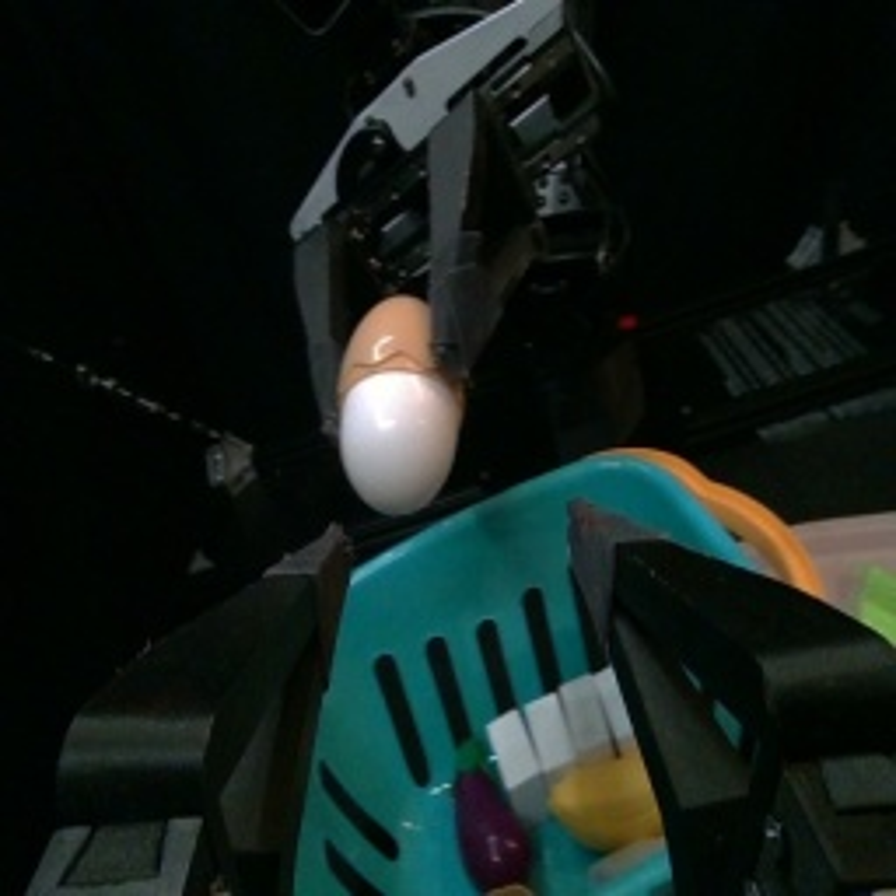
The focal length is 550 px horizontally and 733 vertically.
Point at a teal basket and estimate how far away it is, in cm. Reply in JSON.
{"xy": [474, 617], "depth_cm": 34.6}
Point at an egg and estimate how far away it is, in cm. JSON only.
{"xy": [400, 414], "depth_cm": 17.5}
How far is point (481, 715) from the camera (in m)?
0.362
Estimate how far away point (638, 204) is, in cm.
63.9
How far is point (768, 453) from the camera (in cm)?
48.1
